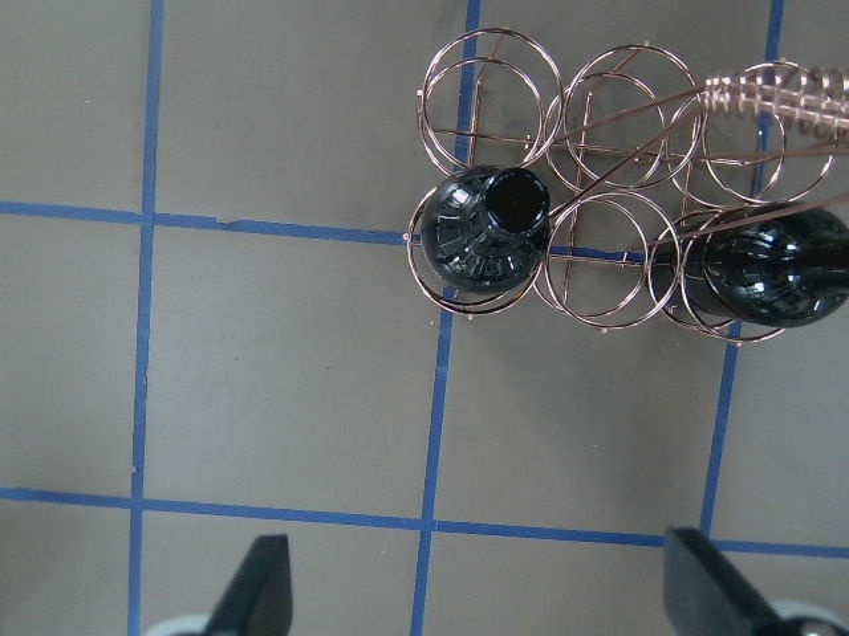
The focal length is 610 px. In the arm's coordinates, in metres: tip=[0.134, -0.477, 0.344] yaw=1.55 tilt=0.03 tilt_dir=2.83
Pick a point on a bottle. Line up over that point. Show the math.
Bottle: at (484, 217)
Where the gripper would land: (440, 361)
Offset right in the image ≈ 0.013 m
Offset up in the image ≈ 0.092 m
Image right, in the arm's axes = (cos(yaw), sin(yaw)) = (cos(1.55), sin(1.55)) = (0.021, 1.000)
Image up, in the arm's axes = (-sin(yaw), cos(yaw)) = (-1.000, 0.021)
Move = offset right * image right + offset up * image up = 0.013 * (0.021, 1.000) + 0.092 * (-1.000, 0.021) = (-0.092, 0.015) m
Target = tip + move = (0.134, -0.477) + (-0.092, 0.015) = (0.042, -0.462) m
Distance to move = sqrt((-0.092)^2 + 0.015^2) = 0.093 m
Already lined up (within 0.02 m)? 0.093 >= 0.02, so no
